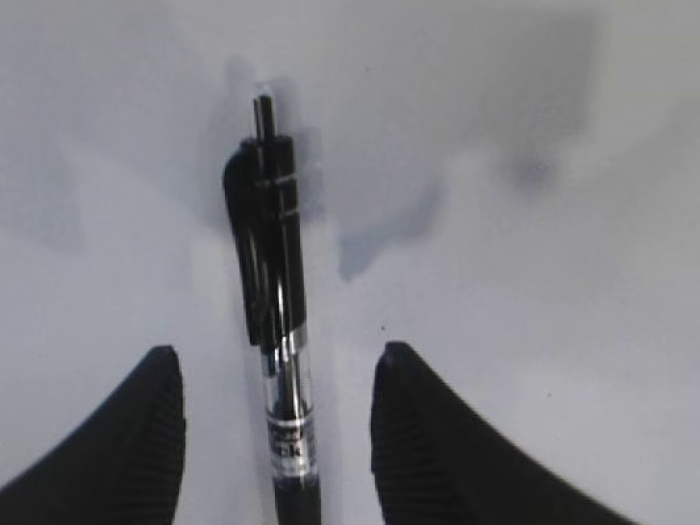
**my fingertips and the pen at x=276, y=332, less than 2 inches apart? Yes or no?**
yes

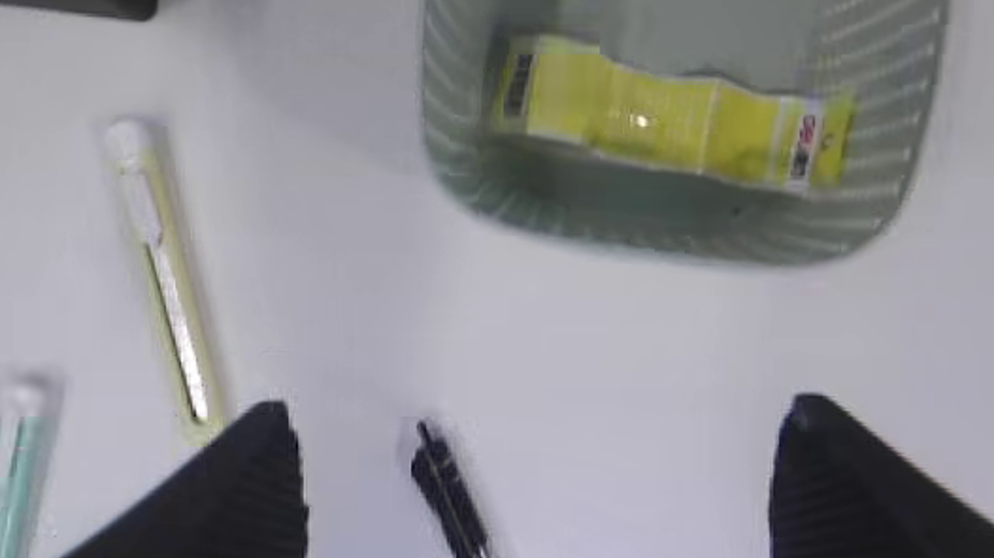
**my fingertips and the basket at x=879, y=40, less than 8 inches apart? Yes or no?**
no

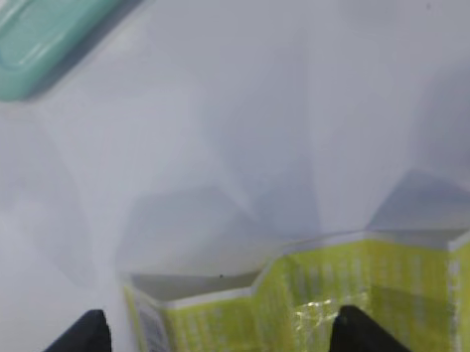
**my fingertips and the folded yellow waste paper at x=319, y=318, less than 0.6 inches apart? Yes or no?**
no

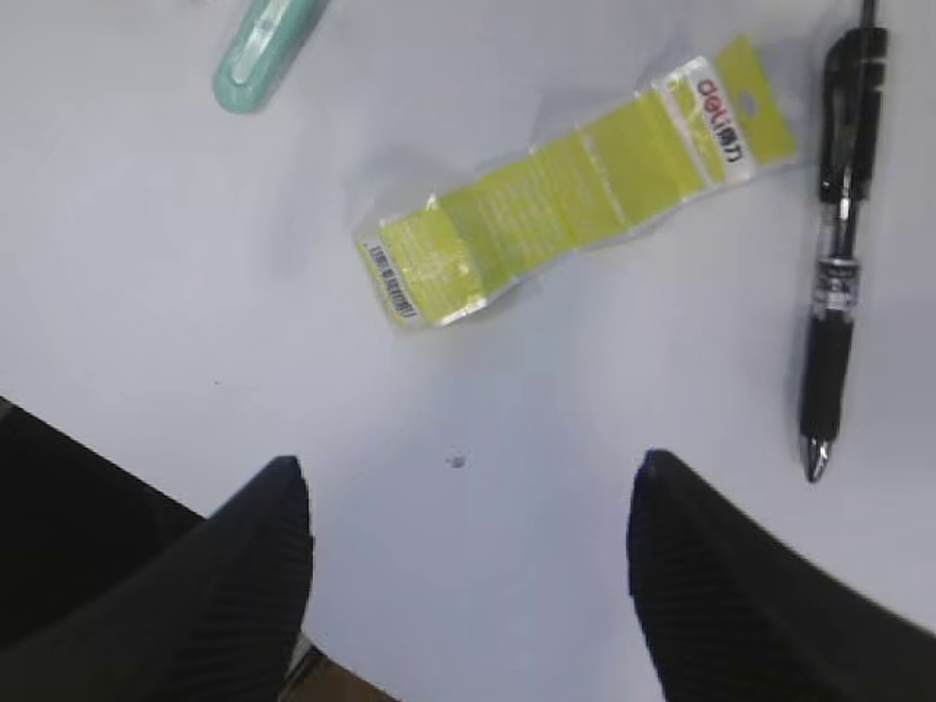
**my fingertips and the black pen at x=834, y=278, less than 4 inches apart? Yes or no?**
no

